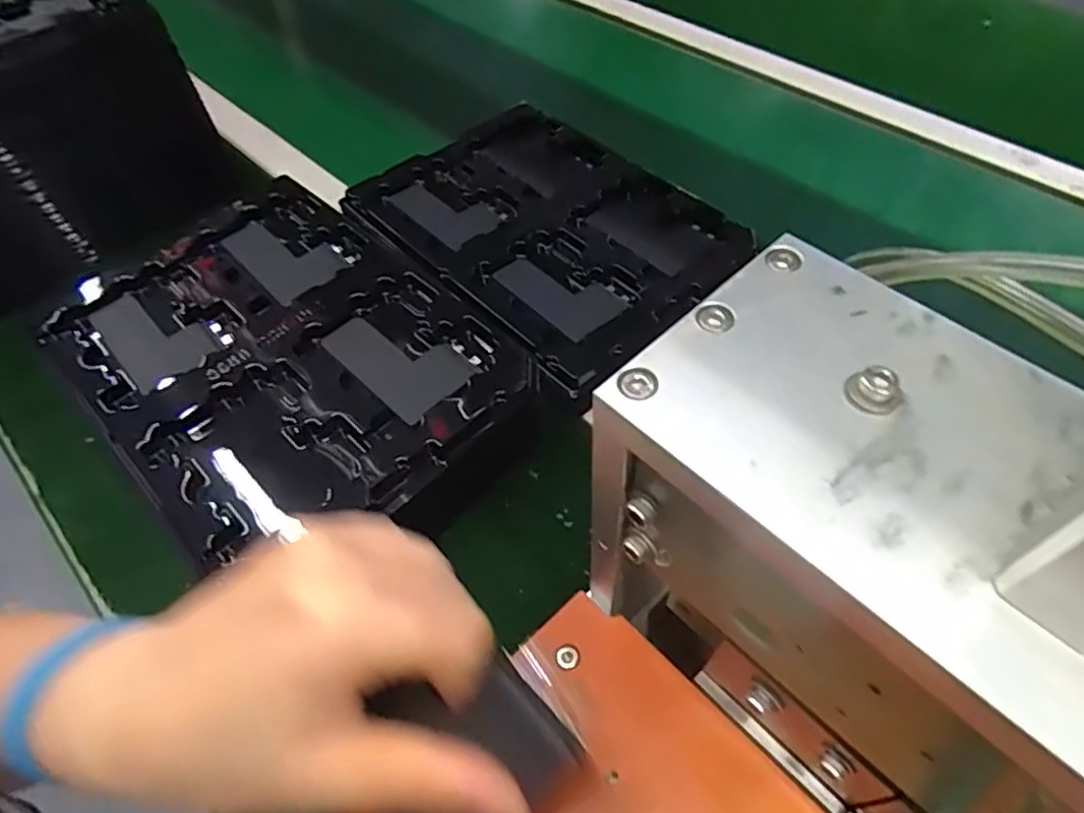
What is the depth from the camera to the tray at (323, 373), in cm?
43.0
